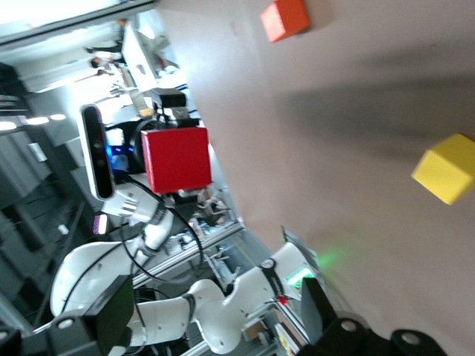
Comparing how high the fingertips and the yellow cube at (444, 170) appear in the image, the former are lower.
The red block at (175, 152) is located 6.2 inches from the end effector's fingertips.
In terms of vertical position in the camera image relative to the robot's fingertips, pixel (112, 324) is further down.
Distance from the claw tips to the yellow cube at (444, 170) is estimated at 10.9 inches.
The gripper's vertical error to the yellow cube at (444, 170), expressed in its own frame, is 2.0 inches up.
